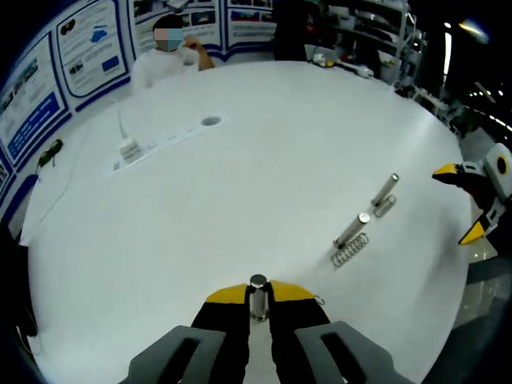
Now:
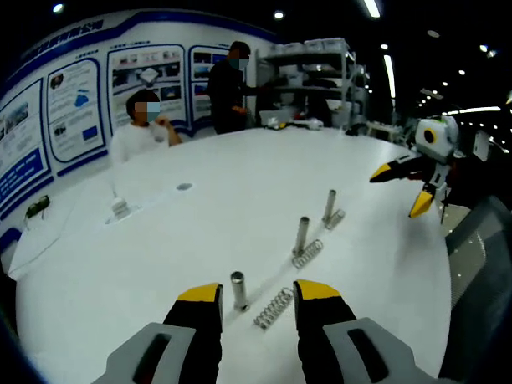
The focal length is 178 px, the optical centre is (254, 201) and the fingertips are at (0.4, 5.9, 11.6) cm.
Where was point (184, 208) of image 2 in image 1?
[208, 150]
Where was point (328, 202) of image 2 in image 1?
[385, 186]
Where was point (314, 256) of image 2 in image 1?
[356, 253]
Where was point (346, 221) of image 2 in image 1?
[394, 210]
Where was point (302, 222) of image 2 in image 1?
[360, 220]
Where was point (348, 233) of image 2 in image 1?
[393, 226]
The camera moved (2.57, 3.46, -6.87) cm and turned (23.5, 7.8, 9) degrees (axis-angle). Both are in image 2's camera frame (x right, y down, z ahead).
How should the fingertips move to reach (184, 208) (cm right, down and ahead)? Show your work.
Match in image 1: (208, 150)
Lens distortion: too large to triangulate
Depth: about 33.4 cm
Right of the camera: about -14.0 cm
Down from the camera: about 1.5 cm
From the fingertips = (right, down, depth) - fingertips = (-14.0, 1.5, 33.4) - (0.4, 5.9, 11.6) = (-14.4, -4.4, 21.8) cm
If I closed now, would that point be between the fingertips? no
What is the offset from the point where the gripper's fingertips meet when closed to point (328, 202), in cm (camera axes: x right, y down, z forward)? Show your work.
Match in image 1: (385, 186)
Lens distortion: too large to triangulate
Depth: about 27.3 cm
Right of the camera: about 12.0 cm
Down from the camera: about 0.1 cm
From the fingertips = (right, down, depth) - fingertips = (12.0, 0.1, 27.3) - (0.4, 5.9, 11.6) = (11.6, -5.8, 15.7) cm
If I closed now, would that point be between the fingertips? no
